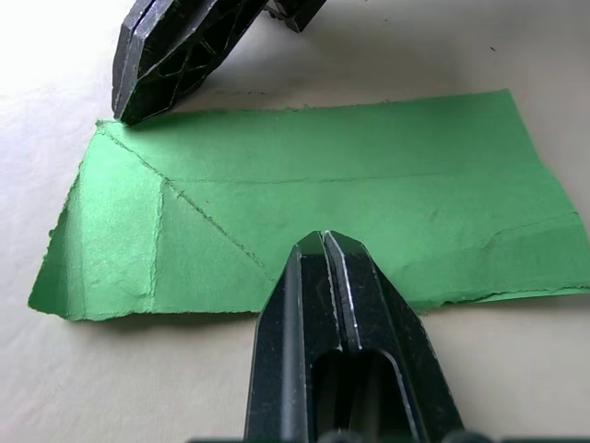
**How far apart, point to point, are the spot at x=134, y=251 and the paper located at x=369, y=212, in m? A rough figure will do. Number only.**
0.07

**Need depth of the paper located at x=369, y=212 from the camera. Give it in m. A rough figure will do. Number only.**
0.11

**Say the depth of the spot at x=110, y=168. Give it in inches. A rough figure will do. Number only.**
4

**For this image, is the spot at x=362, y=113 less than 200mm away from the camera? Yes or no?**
Yes

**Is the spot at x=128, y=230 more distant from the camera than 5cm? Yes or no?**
Yes

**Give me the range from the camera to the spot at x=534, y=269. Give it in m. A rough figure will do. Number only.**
0.10

